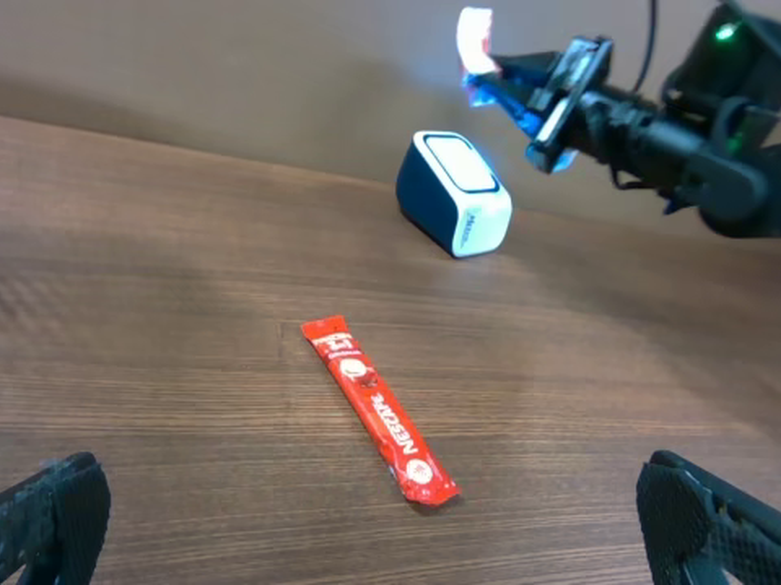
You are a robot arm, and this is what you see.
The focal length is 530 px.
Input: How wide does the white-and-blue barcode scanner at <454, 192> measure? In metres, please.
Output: It's about 0.138 metres across.
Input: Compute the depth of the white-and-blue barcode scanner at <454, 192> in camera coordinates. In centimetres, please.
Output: That's 51.6 centimetres.
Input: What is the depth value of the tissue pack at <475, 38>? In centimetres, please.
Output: 46.7 centimetres, roughly.
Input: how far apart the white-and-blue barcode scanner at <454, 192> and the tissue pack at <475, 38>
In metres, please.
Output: 0.138 metres or so.
